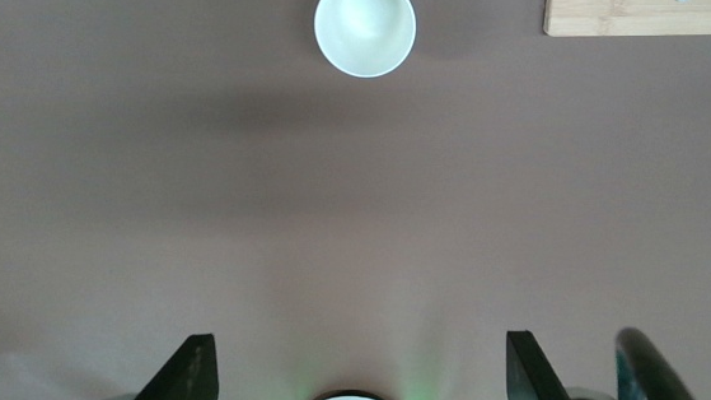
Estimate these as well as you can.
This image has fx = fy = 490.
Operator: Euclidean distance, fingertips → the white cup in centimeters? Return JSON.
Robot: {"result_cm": 28.6}
